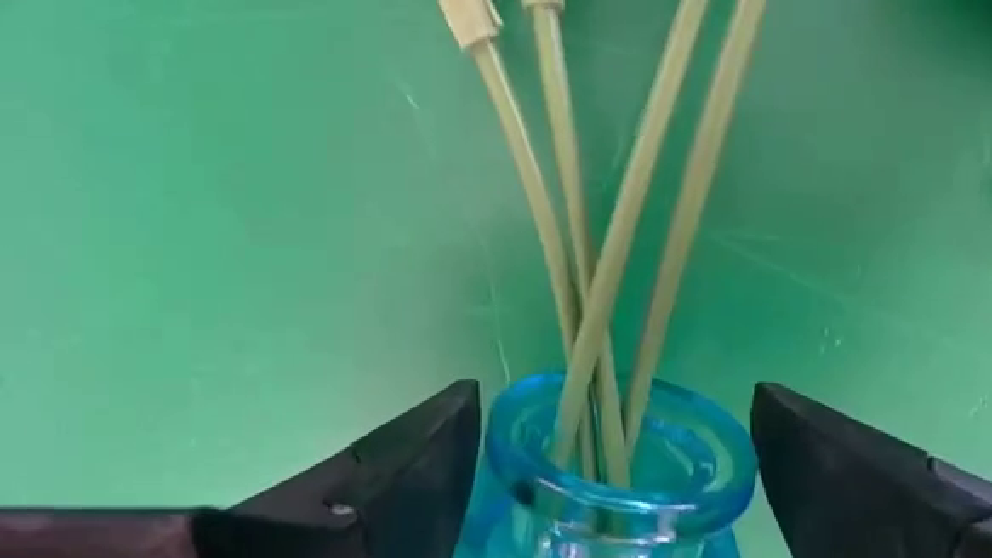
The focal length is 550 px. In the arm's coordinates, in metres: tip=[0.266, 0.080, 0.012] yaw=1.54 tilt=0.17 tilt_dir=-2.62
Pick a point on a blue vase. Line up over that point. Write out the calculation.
Blue vase: at (575, 545)
Where the gripper would land: (600, 405)
Gap right in the picture ≈ -0.003 m
Gap up in the picture ≈ -0.018 m
Picture right, in the arm's axes = (cos(yaw), sin(yaw)) = (cos(1.54), sin(1.54)) = (0.031, 1.000)
Picture up, in the arm's axes = (-sin(yaw), cos(yaw)) = (-1.000, 0.031)
Move = gap right * picture right + gap up * picture up = -0.003 * (0.031, 1.000) + (-0.018) * (-1.000, 0.031) = (0.018, -0.004) m
New position = tip + move = (0.266, 0.080) + (0.018, -0.004) = (0.284, 0.076) m
Length of the move = sqrt(0.018^2 + (-0.004)^2) = 0.018 m
Lined up before moving (within 0.02 m)? 0.018 < 0.02, so yes
